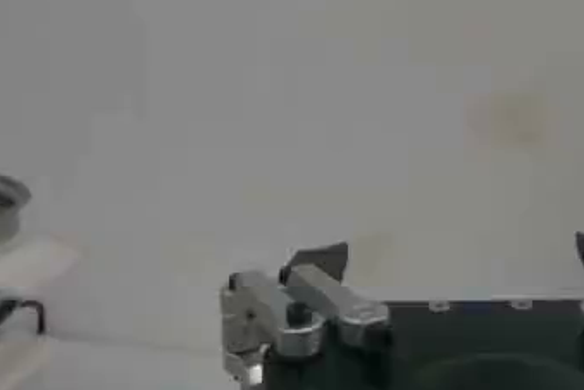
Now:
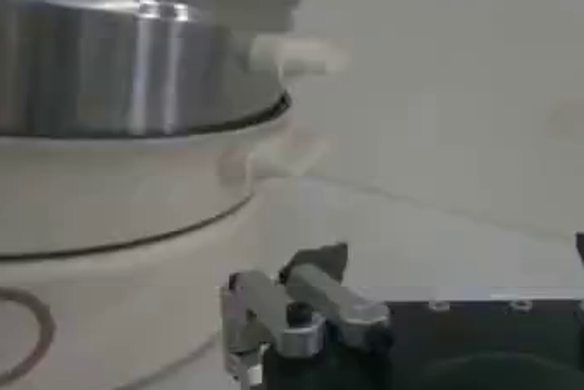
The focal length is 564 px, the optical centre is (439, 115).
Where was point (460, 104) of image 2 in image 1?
[260, 248]
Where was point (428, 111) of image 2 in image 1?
[228, 259]
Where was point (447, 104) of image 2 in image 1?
[246, 250]
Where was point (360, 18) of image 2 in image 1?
[152, 174]
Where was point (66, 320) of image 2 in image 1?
out of view
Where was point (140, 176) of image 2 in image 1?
out of view
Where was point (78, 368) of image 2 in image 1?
out of view
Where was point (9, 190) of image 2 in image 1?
out of view
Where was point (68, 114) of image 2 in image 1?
out of view
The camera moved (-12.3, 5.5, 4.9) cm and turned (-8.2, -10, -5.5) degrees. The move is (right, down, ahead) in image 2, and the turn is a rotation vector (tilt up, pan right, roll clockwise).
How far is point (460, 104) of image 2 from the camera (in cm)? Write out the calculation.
Same point in image 1: (260, 248)
Lens distortion: small
With the camera's turn undone = (260, 248) rotated by (8.2, 10, 5.5) degrees = (359, 149)
Parallax in x = 359 - 460 = -101 px
Pixels from centre = 359 - 439 = -80 px
Depth = (focal length × move right - pixels from centre × move ahead) / parallax = (564 × (-12.3) - (-80) × 4.9) / (-101) = (-6937.2 - (-392)) / (-101) = -6545.2 / (-101) = 64.8 cm
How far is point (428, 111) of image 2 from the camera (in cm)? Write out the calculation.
Same point in image 1: (228, 259)
Lens distortion: small
With the camera's turn undone = (228, 259) rotated by (8.2, 10, 5.5) degrees = (330, 156)
Parallax in x = 330 - 428 = -98 px
Pixels from centre = 330 - 439 = -109 px
Depth = (focal length × move right - pixels from centre × move ahead) / parallax = (564 × (-12.3) - (-109) × 4.9) / (-98) = (-6937.2 - (-534.1)) / (-98) = -6403.1 / (-98) = 65.3 cm
